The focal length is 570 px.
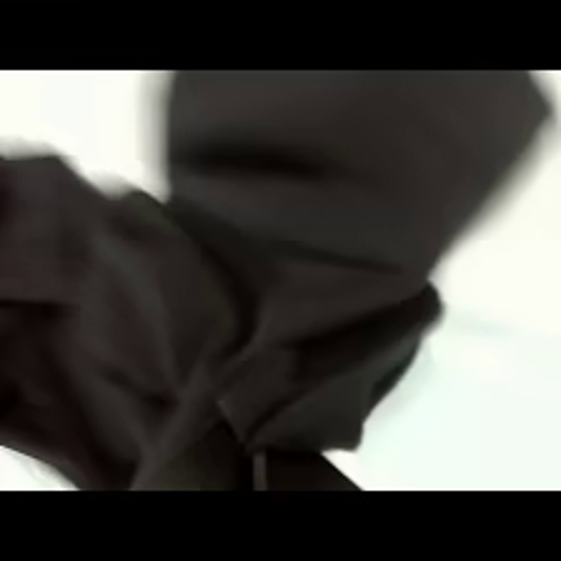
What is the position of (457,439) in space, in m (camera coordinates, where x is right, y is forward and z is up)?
(0.079, 0.214, -0.048)

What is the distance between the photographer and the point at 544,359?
0.178m

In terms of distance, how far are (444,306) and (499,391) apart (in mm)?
34

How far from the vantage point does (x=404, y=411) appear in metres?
0.224

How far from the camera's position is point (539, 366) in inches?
7.11

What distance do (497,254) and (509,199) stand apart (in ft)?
0.055

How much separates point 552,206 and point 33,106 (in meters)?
0.275

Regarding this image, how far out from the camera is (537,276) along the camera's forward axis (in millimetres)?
167

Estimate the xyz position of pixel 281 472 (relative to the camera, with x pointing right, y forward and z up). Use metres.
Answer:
(0.009, 0.142, -0.040)

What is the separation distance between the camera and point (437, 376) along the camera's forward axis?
20.8 centimetres

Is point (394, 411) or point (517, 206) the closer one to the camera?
point (517, 206)

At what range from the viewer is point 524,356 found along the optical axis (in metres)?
0.182

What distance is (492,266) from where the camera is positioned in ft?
0.576

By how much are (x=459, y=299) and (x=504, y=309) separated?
0.014 m

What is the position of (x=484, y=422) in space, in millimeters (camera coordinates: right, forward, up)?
(85, 203, -39)

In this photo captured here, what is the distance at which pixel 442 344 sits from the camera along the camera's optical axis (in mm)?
200

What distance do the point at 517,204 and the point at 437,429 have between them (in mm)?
93

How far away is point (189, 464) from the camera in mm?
142
